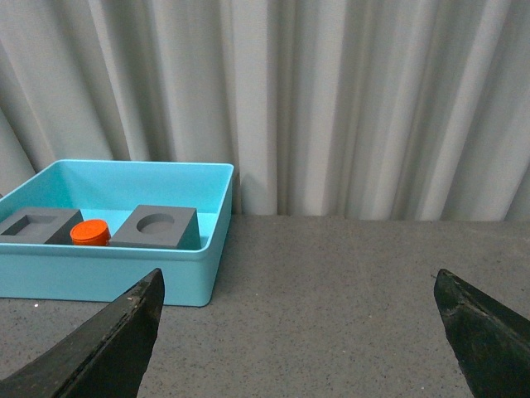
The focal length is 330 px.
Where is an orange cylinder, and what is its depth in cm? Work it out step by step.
Pixel: (89, 233)
Edges: (69, 232), (108, 232)
Apparent size = 108 - 69 = 39 px
True size ≈ 4.8 cm
Depth = focal length × true size / apparent size = 330 × 4.8 / 39 = 40.6 cm
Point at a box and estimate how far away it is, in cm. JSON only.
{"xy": [108, 274], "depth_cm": 40.0}
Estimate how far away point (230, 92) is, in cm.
54.5
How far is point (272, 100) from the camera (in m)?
0.519
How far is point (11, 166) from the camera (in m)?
0.573
